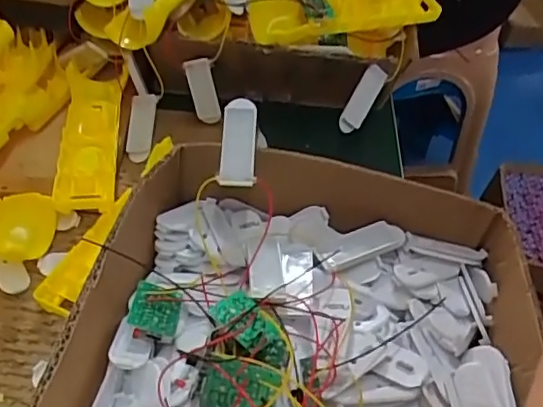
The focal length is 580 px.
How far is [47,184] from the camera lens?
43.2 centimetres

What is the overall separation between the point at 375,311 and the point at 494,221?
0.303 feet

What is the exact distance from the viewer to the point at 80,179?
40.9cm

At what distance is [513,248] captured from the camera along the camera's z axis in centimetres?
34.8

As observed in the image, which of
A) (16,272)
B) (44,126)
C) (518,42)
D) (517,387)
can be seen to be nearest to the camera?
(517,387)

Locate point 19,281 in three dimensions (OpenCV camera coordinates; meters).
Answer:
(-0.169, 0.052, 0.382)

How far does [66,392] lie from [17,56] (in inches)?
12.70

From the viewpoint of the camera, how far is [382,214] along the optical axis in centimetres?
37.4

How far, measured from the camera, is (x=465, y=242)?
38.0cm

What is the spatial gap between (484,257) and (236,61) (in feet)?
0.82

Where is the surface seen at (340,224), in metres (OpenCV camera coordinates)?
(0.044, 0.013, 0.374)

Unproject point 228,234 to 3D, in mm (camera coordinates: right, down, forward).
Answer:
(-27, 19, 361)

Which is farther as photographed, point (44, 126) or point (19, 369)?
point (44, 126)

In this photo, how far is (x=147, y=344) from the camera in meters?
0.30

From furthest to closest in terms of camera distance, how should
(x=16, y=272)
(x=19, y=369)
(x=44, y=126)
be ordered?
1. (x=44, y=126)
2. (x=16, y=272)
3. (x=19, y=369)

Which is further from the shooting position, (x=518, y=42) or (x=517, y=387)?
(x=518, y=42)

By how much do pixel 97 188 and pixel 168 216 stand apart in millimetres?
84

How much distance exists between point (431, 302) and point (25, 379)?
24.7cm

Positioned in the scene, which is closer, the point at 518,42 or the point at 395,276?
the point at 395,276

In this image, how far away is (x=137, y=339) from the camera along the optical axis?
0.30m

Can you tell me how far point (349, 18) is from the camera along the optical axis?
0.50 metres

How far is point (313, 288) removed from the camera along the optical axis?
1.121 ft

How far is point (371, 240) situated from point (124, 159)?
8.32 inches
